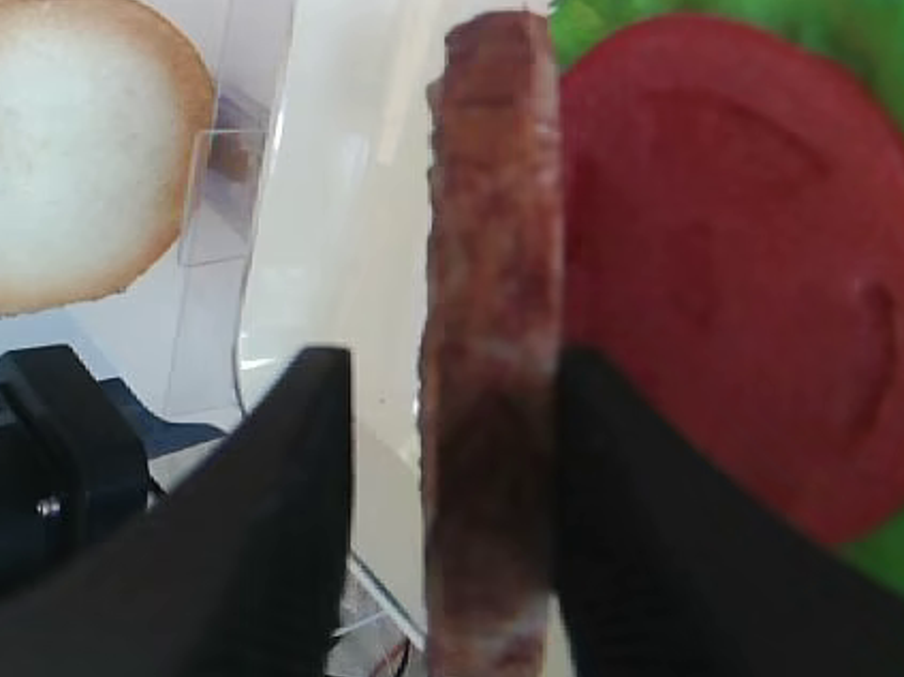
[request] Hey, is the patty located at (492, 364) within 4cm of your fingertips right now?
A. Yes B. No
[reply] A.
